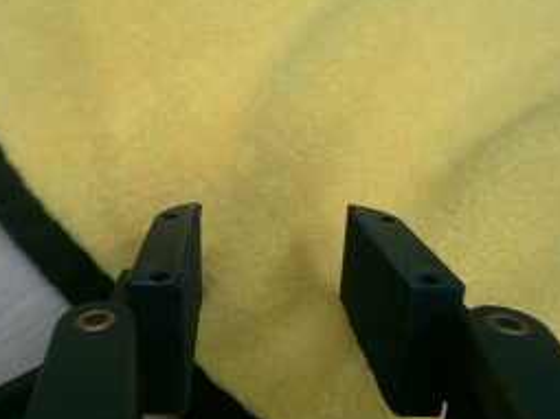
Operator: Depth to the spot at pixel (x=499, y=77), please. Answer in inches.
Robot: 7.1
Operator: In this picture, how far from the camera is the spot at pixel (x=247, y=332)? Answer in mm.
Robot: 97
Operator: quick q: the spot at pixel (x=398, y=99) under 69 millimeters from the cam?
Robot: no
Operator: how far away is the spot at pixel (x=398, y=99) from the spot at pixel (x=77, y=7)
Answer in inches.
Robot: 4.1
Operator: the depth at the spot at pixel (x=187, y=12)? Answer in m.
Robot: 0.152
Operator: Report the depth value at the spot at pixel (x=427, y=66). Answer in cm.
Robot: 17.0
